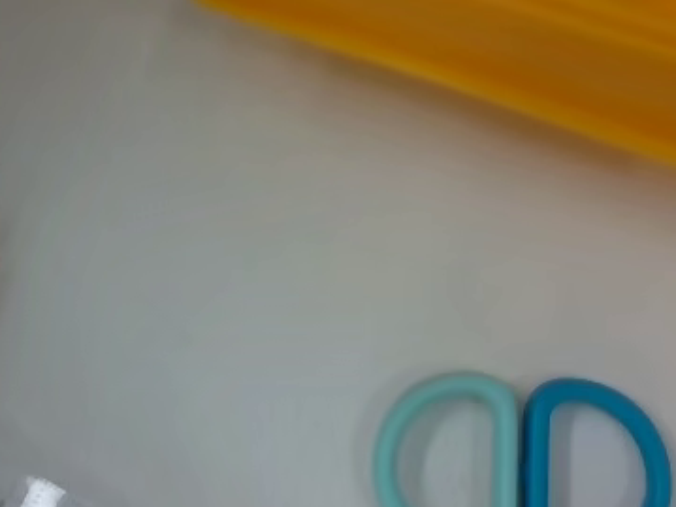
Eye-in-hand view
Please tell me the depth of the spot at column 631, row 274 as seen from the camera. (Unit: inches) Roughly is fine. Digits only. 9
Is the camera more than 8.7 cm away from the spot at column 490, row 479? yes
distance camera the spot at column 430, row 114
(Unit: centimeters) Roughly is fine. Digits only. 23
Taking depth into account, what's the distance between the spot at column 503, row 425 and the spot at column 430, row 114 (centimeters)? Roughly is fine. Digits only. 6
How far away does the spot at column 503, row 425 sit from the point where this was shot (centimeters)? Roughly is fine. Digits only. 21
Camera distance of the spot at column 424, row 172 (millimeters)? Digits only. 228
